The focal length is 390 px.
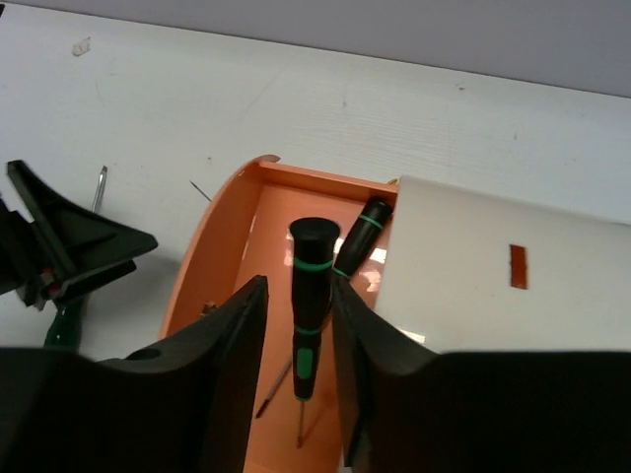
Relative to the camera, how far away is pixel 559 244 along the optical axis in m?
0.170

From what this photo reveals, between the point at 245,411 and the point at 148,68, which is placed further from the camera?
the point at 148,68

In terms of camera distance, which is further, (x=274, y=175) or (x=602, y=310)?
(x=274, y=175)

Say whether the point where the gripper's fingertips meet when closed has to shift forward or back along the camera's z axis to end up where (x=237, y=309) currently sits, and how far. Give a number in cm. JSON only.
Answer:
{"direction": "back", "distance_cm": 4.3}

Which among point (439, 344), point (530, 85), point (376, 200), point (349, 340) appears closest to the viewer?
point (349, 340)

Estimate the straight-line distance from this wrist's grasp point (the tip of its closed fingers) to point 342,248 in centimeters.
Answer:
7.9

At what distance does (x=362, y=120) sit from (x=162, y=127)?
24.9cm

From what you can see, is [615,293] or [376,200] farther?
[376,200]

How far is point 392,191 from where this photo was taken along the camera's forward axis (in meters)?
0.213

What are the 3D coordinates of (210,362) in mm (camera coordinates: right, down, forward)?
(-19, 22, 70)

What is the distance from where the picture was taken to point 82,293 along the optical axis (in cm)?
37.3

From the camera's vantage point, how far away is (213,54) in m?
0.490

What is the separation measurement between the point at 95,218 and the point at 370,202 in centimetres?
23.3

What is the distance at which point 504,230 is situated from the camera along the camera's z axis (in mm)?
175

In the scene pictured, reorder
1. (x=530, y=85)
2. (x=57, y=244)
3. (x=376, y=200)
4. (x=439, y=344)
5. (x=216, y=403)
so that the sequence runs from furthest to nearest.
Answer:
(x=530, y=85) > (x=57, y=244) > (x=376, y=200) > (x=439, y=344) > (x=216, y=403)

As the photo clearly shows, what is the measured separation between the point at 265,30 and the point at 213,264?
14.67 inches

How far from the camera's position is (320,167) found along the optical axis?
440 millimetres

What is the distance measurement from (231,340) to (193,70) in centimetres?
49.2

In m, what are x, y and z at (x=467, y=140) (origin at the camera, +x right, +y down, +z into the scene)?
(0.166, -0.112, 0.421)

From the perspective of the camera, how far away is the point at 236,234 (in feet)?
0.758

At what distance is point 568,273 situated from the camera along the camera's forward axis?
16.1 centimetres

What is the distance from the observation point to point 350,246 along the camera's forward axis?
222mm

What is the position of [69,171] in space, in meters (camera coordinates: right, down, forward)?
(-0.315, -0.090, 0.489)

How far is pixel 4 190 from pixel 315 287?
21.51 inches

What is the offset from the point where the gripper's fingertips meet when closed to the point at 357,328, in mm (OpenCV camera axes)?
(16, 4, -56)

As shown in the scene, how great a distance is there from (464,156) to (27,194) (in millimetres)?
405

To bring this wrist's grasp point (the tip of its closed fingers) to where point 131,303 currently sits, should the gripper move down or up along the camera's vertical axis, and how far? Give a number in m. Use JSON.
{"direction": "down", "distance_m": 0.053}
